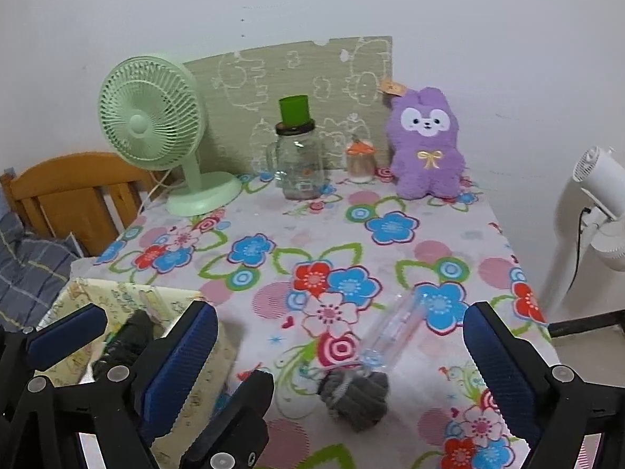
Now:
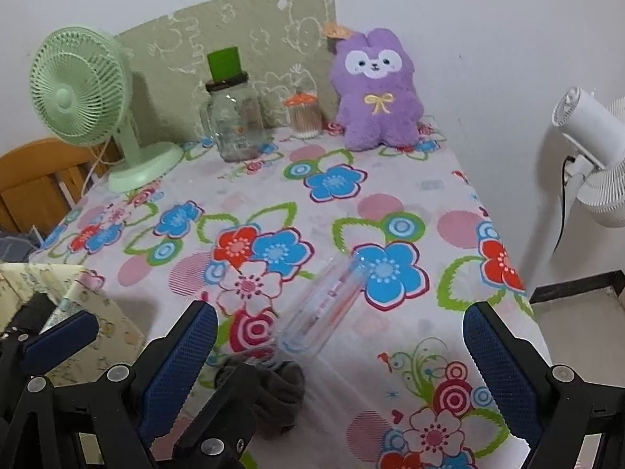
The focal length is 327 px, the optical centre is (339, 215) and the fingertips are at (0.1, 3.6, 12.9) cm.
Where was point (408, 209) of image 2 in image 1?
[455, 255]
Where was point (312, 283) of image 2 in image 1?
[385, 313]
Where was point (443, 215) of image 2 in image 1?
[483, 262]
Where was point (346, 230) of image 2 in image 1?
[406, 270]
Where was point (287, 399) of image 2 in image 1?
[381, 399]
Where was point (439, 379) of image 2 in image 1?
[484, 386]
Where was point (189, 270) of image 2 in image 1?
[271, 297]
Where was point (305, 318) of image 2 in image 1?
[386, 340]
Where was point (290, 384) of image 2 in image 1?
[382, 388]
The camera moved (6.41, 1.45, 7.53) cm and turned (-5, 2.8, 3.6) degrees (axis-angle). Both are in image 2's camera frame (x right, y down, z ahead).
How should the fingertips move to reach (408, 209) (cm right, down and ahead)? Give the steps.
Same point in image 1: (455, 255)
Lens distortion: too large to triangulate
Depth by eye ≈ 37.1 cm
Right of the camera ≈ 8.0 cm
Down from the camera ≈ -0.7 cm
From the fingertips = (right, down, depth) − fingertips = (8.0, -0.7, 37.1) − (0.1, 3.6, 12.9) = (7.9, -4.3, 24.2) cm
Between the fingers? no
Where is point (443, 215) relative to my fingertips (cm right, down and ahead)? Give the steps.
Same point in image 1: (483, 262)
Lens distortion: too large to triangulate
Depth by eye ≈ 35.4 cm
Right of the camera ≈ 11.7 cm
Down from the camera ≈ 0.0 cm
From the fingertips = (right, down, depth) − fingertips = (11.7, 0.0, 35.4) − (0.1, 3.6, 12.9) = (11.6, -3.6, 22.5) cm
Between the fingers? no
